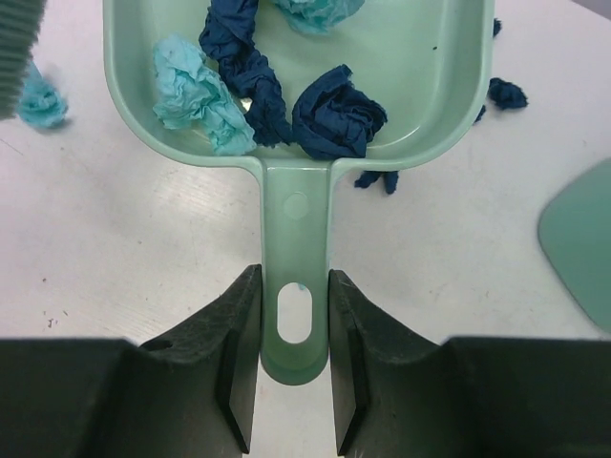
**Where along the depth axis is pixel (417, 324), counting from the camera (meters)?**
roughly 0.402 meters

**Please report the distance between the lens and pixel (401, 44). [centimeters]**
roughly 15.9 centimeters

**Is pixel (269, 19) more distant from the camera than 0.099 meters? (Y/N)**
Y

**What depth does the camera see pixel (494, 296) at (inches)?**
roughly 16.3 inches

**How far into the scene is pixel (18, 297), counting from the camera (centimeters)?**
roughly 36.3 centimeters

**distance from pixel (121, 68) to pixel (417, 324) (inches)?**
roughly 14.4 inches

